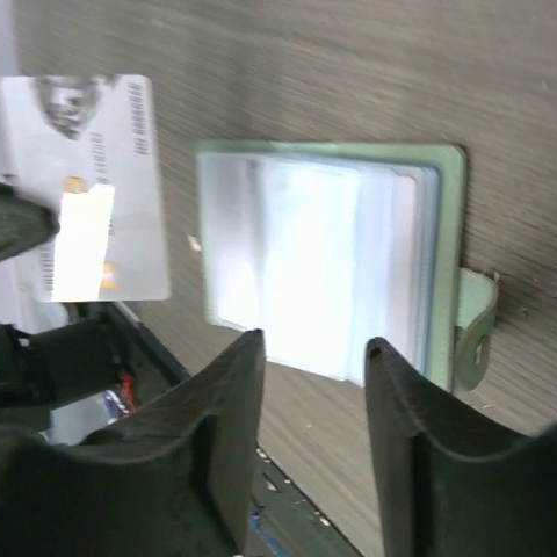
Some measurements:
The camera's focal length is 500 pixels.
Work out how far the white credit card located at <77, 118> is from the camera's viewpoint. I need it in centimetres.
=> Estimated at 17.7 centimeters.
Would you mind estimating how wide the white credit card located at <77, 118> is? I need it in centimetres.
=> Somewhere near 5.1 centimeters.
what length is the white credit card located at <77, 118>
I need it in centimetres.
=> Roughly 8.2 centimeters at its longest.
